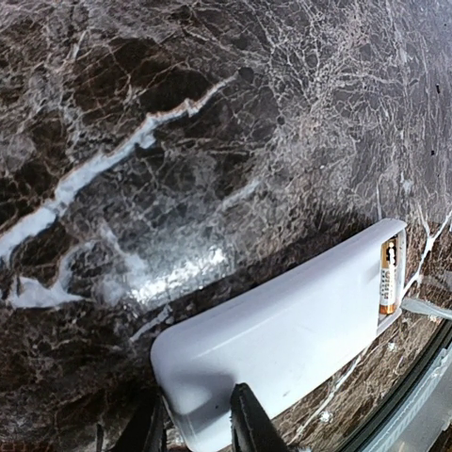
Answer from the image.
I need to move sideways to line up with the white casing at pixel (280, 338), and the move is 2.6 cm right.
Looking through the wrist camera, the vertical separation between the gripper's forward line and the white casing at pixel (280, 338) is 1.5 cm up.
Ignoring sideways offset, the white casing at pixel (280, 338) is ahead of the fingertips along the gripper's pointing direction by 1.2 cm.
